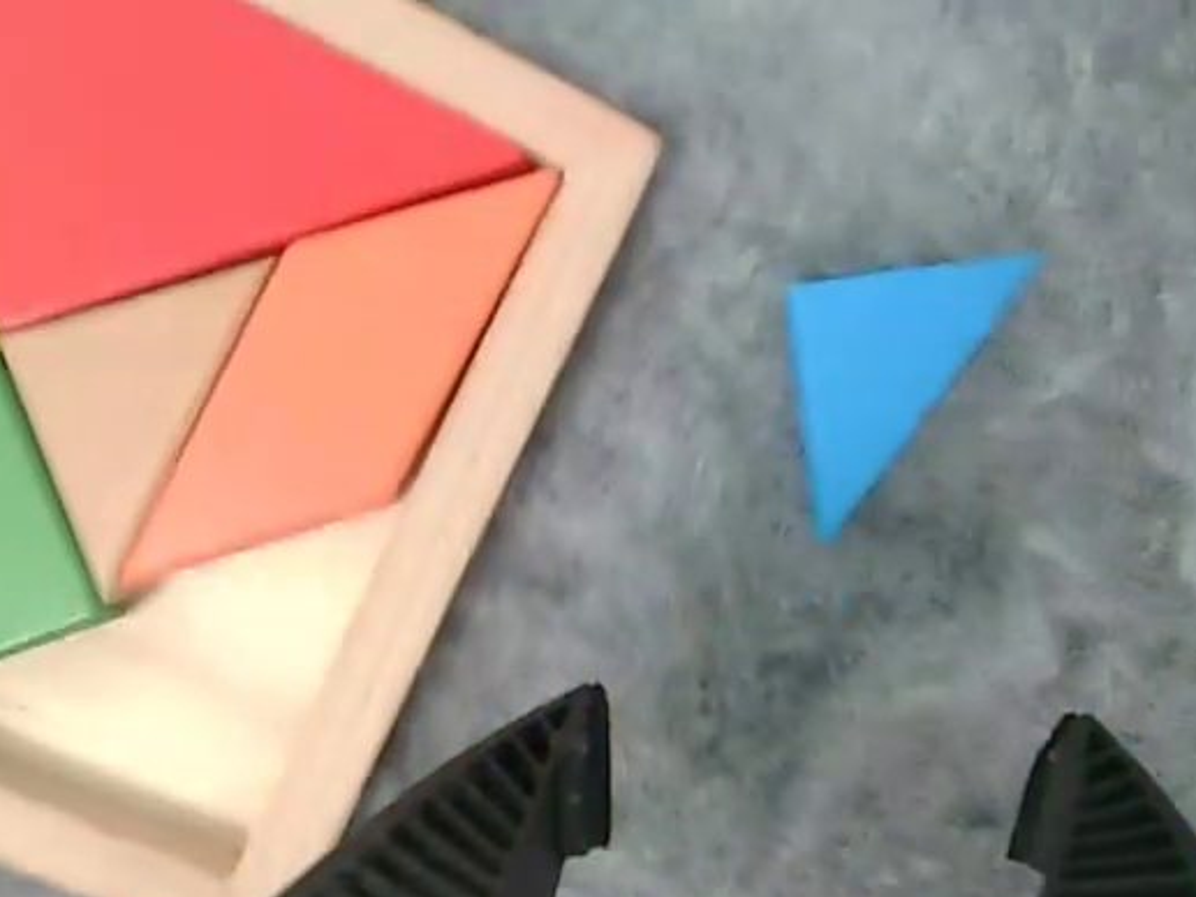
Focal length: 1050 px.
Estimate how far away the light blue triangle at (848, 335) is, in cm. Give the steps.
Physical span ~ 2.5 cm
Endpoints: (791, 292), (935, 400)
Span in the image = sqrt((935 - 791)**2 + (400 - 292)**2) = 180 px
Depth = focal length * physical span / span in the image = 1050 * 2.5 / 180 = 14.6 cm
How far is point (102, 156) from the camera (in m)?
0.130
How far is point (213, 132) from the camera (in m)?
0.130
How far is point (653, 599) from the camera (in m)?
0.150
